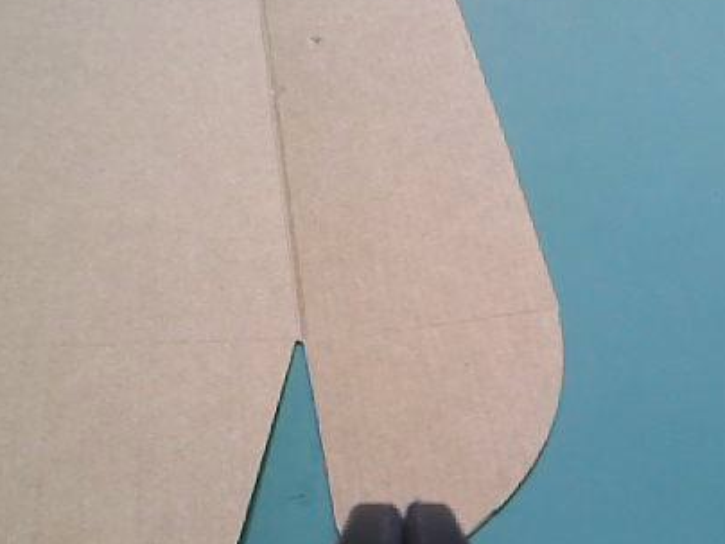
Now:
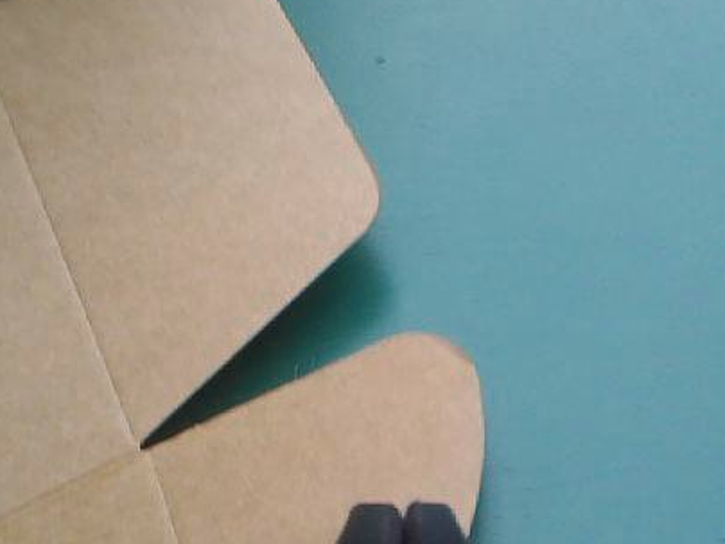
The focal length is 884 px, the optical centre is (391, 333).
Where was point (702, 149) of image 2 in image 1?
[603, 288]
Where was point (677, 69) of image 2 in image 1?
[583, 218]
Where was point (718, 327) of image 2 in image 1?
[614, 444]
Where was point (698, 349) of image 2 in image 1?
[596, 463]
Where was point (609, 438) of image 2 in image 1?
[515, 542]
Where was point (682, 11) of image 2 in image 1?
[589, 169]
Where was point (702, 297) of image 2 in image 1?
[601, 417]
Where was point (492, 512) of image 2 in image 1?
out of view
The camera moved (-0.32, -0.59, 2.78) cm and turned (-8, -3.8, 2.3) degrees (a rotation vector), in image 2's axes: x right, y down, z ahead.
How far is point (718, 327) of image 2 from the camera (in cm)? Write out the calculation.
In image 1: (614, 444)
Lens distortion: small
With the camera's turn undone = (614, 444) rotated by (8, 3.8, -2.3) degrees = (678, 311)
Shift in x = 678 - 718 = -40 px
Pixels from centre = 678 - 391 = 287 px
Depth = (focal length · move right - pixels from centre · move ahead) / shift = (884 · (-0.32) - 287 · 2.78) / (-40) = (-282.88 - 797.86) / (-40) = -1080.74 / (-40) = 27.0 cm
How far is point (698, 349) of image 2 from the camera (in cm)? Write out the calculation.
In image 1: (596, 463)
Lens distortion: small
With the camera's turn undone = (596, 463) rotated by (8, 3.8, -2.3) degrees = (659, 330)
Shift in x = 659 - 698 = -39 px
Pixels from centre = 659 - 391 = 268 px
Depth = (focal length · move right - pixels from centre · move ahead) / shift = (884 · (-0.32) - 268 · 2.78) / (-39) = (-282.88 - 745.04) / (-39) = -1027.92 / (-39) = 26.4 cm
